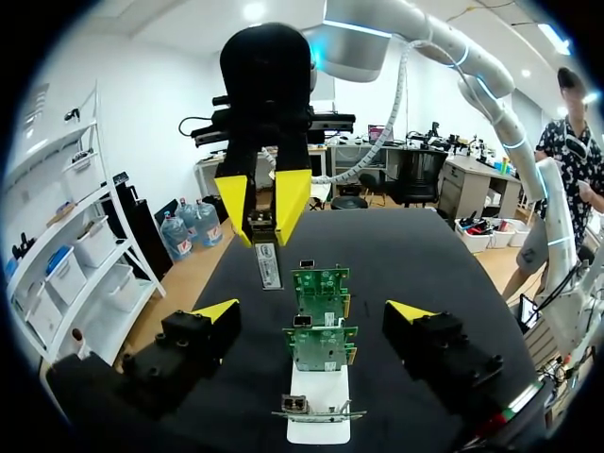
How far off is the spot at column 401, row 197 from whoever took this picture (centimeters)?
162.8
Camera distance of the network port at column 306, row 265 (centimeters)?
22.5
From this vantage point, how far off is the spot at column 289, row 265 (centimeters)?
45.7
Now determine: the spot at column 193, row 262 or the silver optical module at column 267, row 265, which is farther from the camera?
spot at column 193, row 262
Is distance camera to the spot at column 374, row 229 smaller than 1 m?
Yes
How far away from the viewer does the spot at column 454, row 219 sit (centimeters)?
159.3
